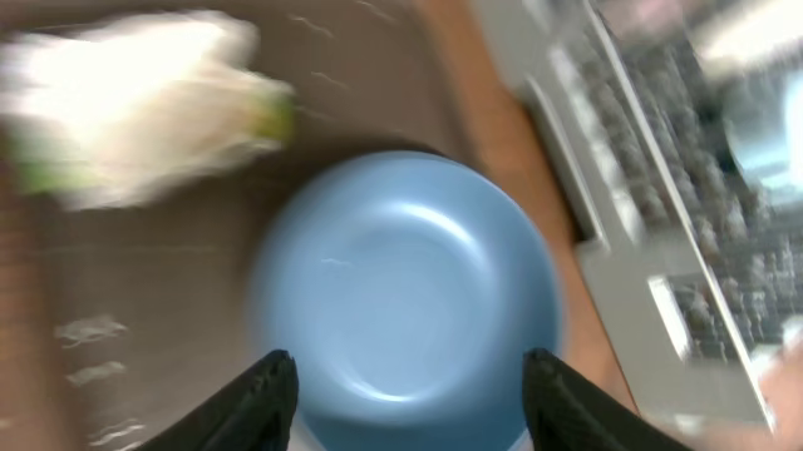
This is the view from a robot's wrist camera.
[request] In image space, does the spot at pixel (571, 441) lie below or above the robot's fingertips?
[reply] Below.
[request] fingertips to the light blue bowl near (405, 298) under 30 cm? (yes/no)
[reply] Yes.
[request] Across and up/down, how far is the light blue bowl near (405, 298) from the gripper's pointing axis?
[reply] Right 0.1 cm, down 10.2 cm.
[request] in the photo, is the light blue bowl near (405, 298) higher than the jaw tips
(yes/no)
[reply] Yes.
